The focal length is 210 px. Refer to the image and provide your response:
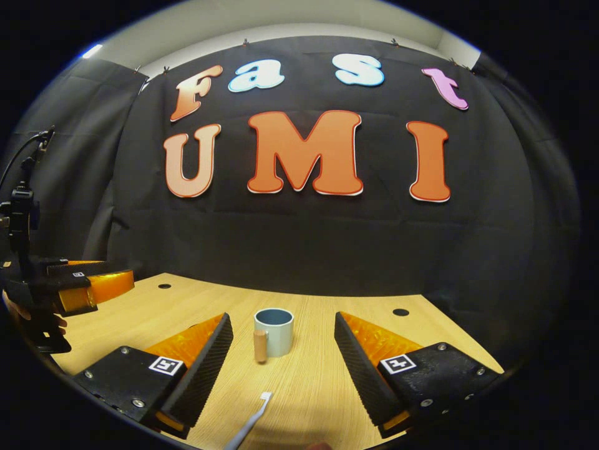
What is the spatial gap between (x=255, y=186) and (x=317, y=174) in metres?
0.201

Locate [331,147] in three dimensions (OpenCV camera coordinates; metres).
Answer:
(0.100, -0.264, 0.563)

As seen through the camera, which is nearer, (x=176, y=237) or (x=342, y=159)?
(x=342, y=159)

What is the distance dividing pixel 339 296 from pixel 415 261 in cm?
29.8

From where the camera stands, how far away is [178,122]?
0.642 m

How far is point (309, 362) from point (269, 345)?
0.283ft

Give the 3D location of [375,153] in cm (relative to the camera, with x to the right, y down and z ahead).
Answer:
(23.7, -24.6, 54.8)

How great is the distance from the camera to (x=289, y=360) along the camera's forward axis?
0.964 ft

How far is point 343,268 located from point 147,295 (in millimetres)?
683

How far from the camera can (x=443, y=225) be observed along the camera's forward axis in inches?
21.38

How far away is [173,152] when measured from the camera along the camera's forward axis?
2.144ft

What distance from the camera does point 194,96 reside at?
61.4cm

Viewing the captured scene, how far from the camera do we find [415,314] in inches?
17.42

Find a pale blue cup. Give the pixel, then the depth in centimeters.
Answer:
[274,331], 30.0 centimeters

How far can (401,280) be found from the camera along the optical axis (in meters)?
0.600

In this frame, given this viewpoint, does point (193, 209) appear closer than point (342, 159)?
No

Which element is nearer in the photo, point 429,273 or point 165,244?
point 429,273

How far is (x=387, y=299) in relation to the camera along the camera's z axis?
0.580m

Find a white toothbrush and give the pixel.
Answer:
(248, 427)
